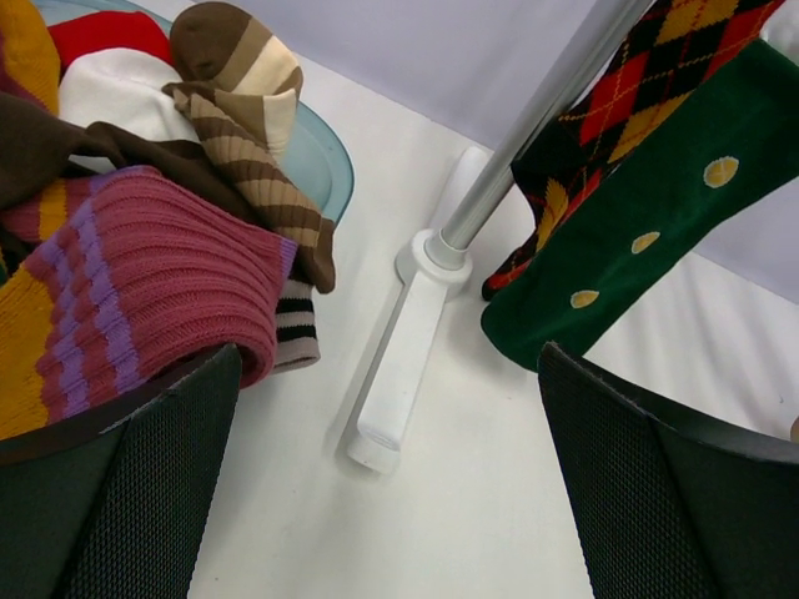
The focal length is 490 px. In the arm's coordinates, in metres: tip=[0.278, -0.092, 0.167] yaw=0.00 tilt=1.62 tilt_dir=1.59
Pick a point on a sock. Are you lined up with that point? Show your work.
Sock: at (104, 30)
Where the gripper would land if lowered straight down: (285, 521)
Error right in the image ~ -0.168 m
Error up in the image ~ 0.234 m
Image right, in the arm's axes = (cos(yaw), sin(yaw)) = (cos(0.00), sin(0.00)) = (1.000, 0.000)
Image up, in the arm's axes = (-sin(yaw), cos(yaw)) = (0.000, 1.000)
Move = error right * image right + error up * image up = -0.168 * (1.000, 0.000) + 0.234 * (0.000, 1.000) = (-0.168, 0.234) m
Goal = tip + move = (0.278, -0.092) + (-0.168, 0.234) = (0.110, 0.142) m
Distance to move = sqrt((-0.168)**2 + 0.234**2) = 0.288 m
Lined up (within 0.02 m)? 0.288 >= 0.02, so no
